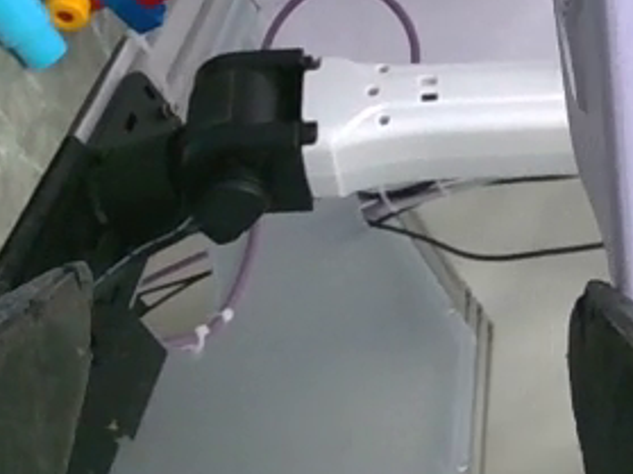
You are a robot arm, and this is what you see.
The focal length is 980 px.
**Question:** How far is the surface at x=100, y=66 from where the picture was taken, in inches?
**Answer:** 24.9in, roughly.

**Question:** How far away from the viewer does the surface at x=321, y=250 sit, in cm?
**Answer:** The depth is 82.5cm.

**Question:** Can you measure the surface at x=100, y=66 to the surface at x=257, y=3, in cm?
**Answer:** I get 23.5cm.

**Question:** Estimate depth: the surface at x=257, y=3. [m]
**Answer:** 0.830m, roughly.

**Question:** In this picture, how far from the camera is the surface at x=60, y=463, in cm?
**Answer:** It's about 13.8cm away.

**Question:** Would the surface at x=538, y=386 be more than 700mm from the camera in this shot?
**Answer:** Yep.

